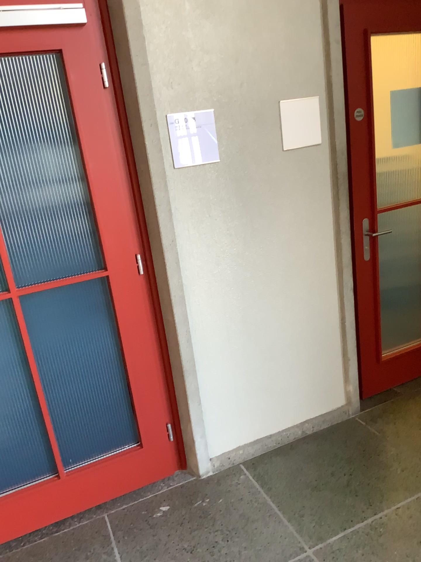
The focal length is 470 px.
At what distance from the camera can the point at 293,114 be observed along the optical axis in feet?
7.05

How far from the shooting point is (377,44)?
93.0 inches

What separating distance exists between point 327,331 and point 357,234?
54cm

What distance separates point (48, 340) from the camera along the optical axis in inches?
77.4

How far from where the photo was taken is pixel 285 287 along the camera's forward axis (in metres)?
2.33

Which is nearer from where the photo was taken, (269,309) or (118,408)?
(118,408)

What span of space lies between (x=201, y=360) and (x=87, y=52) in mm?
1404

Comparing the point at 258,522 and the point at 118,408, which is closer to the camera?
the point at 258,522

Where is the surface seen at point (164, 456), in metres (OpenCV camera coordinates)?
(-0.23, 0.91, 2.33)

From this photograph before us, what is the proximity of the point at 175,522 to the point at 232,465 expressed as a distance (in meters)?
0.42

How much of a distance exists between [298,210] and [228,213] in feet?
1.25

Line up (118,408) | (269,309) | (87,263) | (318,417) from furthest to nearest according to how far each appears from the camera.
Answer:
(318,417) → (269,309) → (118,408) → (87,263)

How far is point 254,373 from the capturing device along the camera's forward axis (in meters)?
2.36

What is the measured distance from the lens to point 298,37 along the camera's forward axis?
6.82 ft

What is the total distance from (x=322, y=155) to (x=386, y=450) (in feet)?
4.86

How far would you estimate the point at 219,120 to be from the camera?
6.63 feet

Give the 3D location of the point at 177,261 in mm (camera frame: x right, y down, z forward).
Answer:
(-141, -60, 2062)

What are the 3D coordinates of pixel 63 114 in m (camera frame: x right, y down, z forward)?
(-0.57, -0.63, 1.83)

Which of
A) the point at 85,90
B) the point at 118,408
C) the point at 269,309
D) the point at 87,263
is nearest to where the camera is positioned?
the point at 85,90

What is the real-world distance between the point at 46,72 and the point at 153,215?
674mm

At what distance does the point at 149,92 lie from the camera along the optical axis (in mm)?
1855

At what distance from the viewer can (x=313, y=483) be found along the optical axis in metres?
2.17

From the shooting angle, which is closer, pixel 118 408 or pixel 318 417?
pixel 118 408
